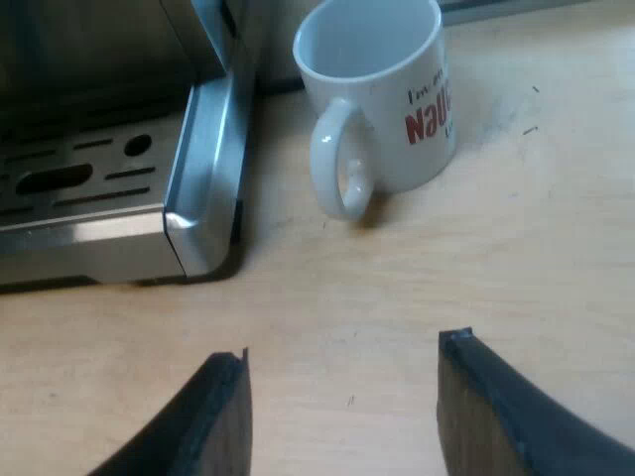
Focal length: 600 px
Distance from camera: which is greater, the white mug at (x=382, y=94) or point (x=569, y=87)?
point (x=569, y=87)

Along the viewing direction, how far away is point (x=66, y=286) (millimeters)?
410 mm

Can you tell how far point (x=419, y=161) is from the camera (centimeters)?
36.2 cm

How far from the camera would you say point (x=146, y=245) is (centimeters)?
35.1 cm

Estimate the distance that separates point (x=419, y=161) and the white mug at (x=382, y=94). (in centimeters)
6.2 cm

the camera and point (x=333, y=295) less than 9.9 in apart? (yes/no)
no

